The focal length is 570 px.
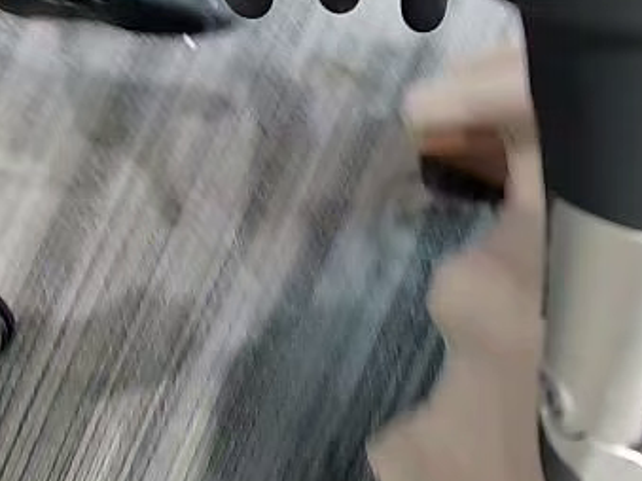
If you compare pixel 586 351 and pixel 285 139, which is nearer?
pixel 586 351

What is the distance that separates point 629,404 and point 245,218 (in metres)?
0.508

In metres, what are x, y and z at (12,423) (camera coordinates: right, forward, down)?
(-0.278, 0.565, 0.163)

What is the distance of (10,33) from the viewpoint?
507 millimetres

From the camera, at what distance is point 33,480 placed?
573mm

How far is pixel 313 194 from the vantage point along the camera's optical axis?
0.569 m

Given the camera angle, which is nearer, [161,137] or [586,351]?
[586,351]

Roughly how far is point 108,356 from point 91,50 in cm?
28.2

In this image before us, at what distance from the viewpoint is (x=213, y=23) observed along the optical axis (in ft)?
1.699

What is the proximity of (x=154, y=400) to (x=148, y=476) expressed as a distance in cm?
7.3

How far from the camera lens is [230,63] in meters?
0.536

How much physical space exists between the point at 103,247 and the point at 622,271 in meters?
0.539

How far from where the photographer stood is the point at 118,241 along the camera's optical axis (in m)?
0.550

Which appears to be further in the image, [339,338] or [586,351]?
[339,338]

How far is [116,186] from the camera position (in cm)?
54.1

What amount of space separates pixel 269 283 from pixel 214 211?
0.089m

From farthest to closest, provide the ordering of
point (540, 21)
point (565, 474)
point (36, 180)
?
point (36, 180)
point (565, 474)
point (540, 21)

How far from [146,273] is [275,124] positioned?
0.609ft

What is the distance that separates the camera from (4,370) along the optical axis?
0.558 m

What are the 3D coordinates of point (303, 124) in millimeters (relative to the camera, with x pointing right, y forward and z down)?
(-16, 556, -115)

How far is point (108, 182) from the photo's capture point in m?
0.540

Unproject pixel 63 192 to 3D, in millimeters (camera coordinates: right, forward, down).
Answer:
(-230, 536, -45)

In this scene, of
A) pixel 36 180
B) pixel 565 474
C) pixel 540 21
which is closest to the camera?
pixel 540 21
